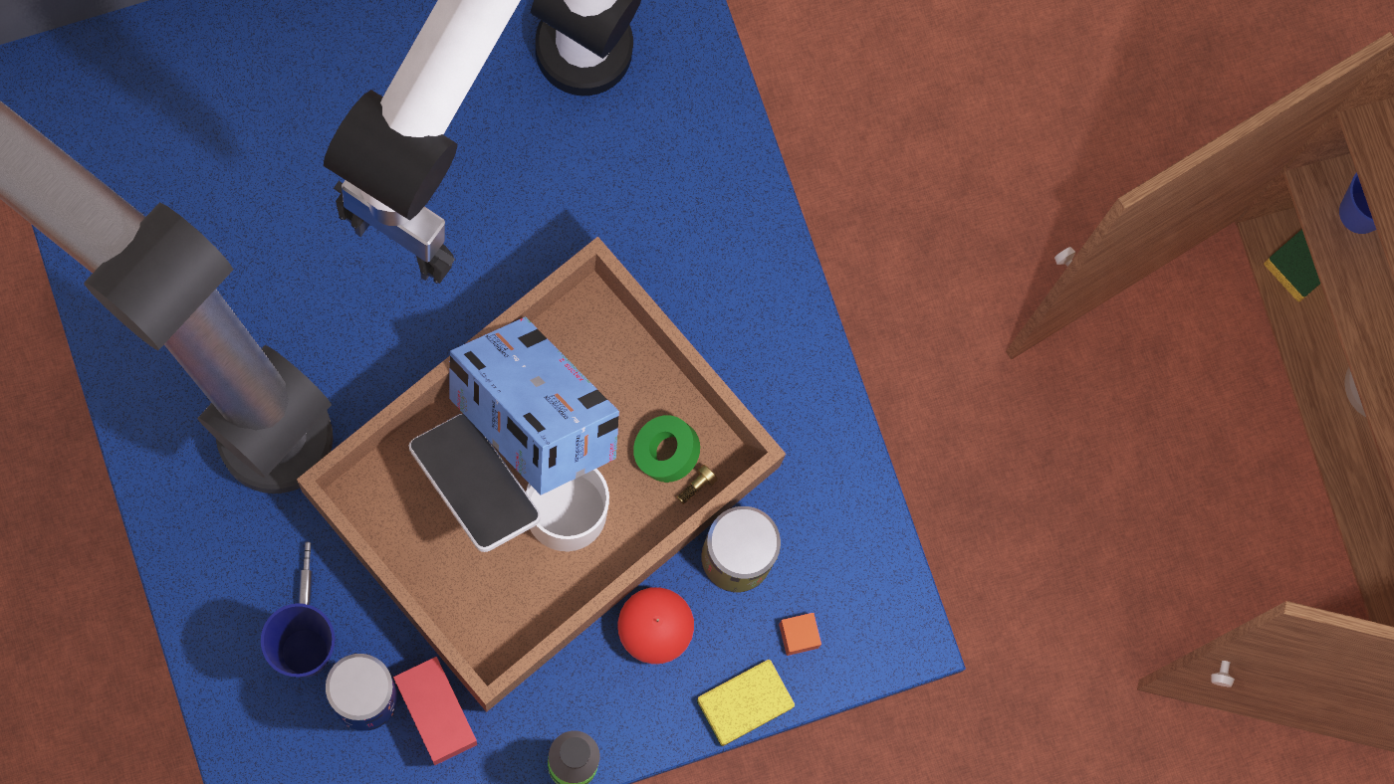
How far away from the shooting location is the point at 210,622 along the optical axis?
3025 millimetres

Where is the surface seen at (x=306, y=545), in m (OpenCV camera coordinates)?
(-0.404, 0.159, 3.038)

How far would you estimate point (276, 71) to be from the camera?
3150 millimetres

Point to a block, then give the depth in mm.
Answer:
(435, 710), 2971 mm

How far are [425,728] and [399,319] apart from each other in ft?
1.443

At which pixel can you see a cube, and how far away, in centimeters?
(800, 634), 302.4 centimeters

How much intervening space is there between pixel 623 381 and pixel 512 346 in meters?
0.152

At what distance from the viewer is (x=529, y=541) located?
3.059m

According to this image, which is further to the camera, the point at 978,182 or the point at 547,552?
the point at 978,182

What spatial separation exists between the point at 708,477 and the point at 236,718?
54.5 centimetres

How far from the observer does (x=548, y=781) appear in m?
3.012

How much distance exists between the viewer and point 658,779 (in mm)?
3827

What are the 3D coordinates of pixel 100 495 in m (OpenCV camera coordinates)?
(-0.784, 0.137, 3.860)

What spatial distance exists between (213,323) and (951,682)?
148.9 centimetres

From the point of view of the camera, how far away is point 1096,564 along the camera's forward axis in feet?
12.861

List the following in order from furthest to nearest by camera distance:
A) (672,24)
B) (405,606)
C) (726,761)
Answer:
(726,761) → (672,24) → (405,606)

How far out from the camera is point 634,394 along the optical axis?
3097 mm

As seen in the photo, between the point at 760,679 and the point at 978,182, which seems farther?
the point at 978,182

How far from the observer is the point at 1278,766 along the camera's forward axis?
12.725 feet
